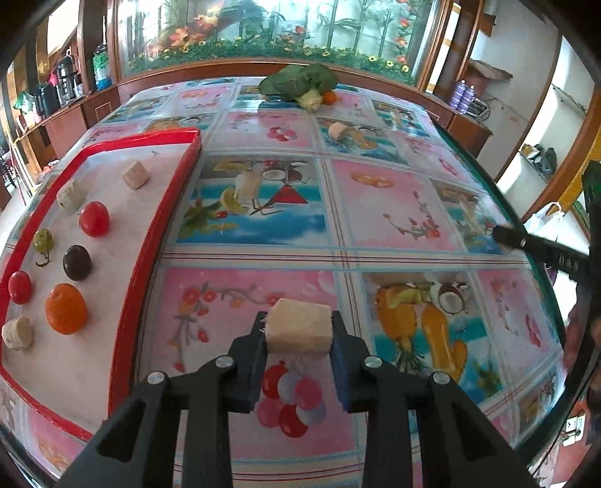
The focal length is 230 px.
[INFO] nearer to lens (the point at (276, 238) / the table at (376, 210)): the point at (276, 238)
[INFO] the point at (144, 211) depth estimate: 0.17 m
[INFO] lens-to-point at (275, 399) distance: 0.11 m
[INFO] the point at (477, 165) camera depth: 0.35 m
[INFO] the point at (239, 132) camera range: 0.27 m
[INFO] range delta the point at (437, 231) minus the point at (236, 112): -0.10 m
